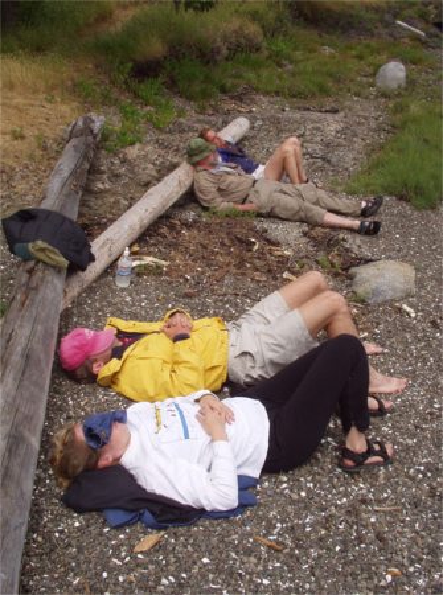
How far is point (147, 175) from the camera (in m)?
8.766
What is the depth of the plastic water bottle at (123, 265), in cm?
612.5
